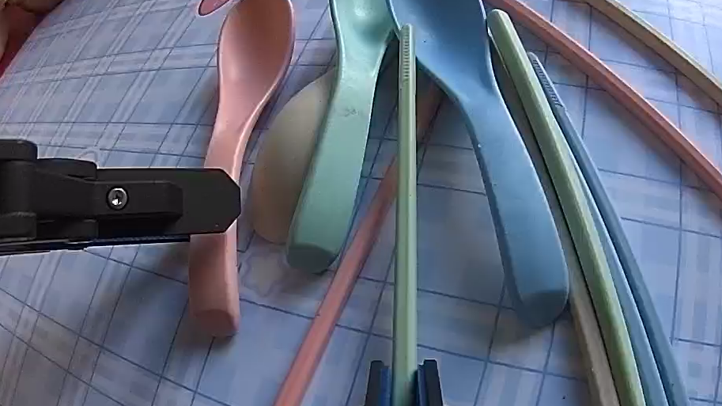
<question>If the blue spoon @ (x=481, y=119) were pulled directly toward the pink spoon @ (x=237, y=127), would it move to the right or left in the image?</question>
<answer>Left</answer>
<question>In a horizontally flipped, selfie-style version of this photo, is the blue spoon @ (x=481, y=119) on the left or right?</question>
<answer>Left</answer>
<question>A person facing toward the camera: which side of the green spoon @ (x=351, y=71) is the pink spoon @ (x=237, y=127) on for them, left or right?</question>
<answer>Right</answer>
